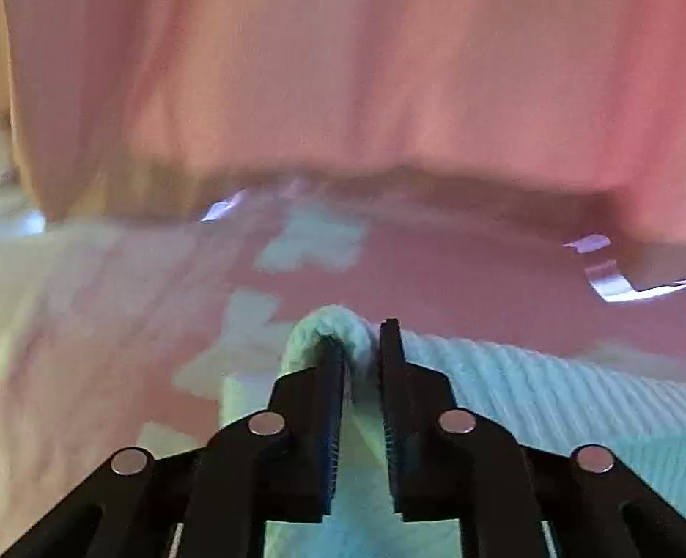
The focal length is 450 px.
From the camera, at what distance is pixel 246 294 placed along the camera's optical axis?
15.44 inches

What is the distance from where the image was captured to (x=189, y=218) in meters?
0.448

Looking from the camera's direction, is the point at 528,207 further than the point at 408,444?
Yes

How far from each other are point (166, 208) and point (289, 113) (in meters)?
0.171

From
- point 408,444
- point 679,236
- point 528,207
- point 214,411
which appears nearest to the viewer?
point 408,444

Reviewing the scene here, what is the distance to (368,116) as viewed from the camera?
0.379 m

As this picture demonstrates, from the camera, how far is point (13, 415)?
26.6cm

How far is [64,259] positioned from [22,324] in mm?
84

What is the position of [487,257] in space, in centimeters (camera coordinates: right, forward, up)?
(14.6, 44.1, 2.0)

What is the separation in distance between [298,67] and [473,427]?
32.9 centimetres

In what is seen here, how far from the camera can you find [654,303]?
403 mm

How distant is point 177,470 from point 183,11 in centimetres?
34.7

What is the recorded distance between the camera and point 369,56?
0.335 m

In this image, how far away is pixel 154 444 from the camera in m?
0.281

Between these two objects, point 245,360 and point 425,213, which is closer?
point 245,360

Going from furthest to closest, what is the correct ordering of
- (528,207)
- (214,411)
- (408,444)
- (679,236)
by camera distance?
1. (528,207)
2. (679,236)
3. (214,411)
4. (408,444)

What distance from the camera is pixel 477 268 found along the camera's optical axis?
429mm

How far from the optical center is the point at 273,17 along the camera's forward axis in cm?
30.3

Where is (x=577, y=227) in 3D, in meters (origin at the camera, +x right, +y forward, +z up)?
(0.268, 0.462, 0.052)

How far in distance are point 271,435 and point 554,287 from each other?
1.326 feet

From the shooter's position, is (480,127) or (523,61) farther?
(480,127)

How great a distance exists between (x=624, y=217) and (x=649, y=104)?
129 mm

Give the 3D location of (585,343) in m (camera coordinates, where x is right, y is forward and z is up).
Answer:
(0.219, 0.365, -0.065)
